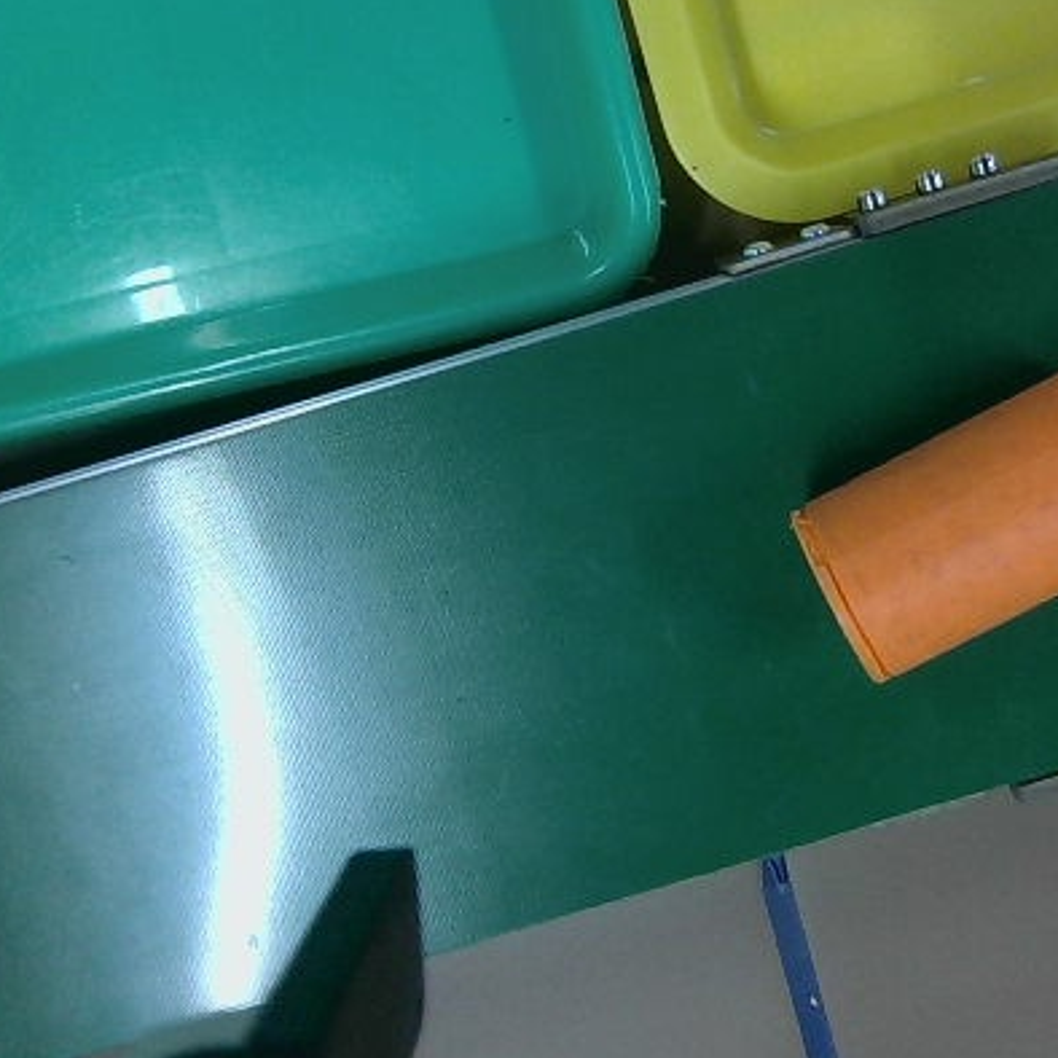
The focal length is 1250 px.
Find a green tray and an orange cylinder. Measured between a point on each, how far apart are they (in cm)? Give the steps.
Green tray: pixel (487, 613), depth ~ 31.6 cm
Orange cylinder: pixel (1053, 487), depth ~ 28.9 cm
Offset in the image plane ~ 14.0 cm
Depth offset = 31.6 - 28.9 = 2.7 cm
Straight-line distance = sqrt(offset in the image plane**2 + depth offset**2) = sqrt(14.0**2 + 2.7**2) = 14.3 cm
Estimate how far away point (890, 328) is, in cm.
30.7
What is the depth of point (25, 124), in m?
0.355
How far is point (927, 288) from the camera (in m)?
0.306
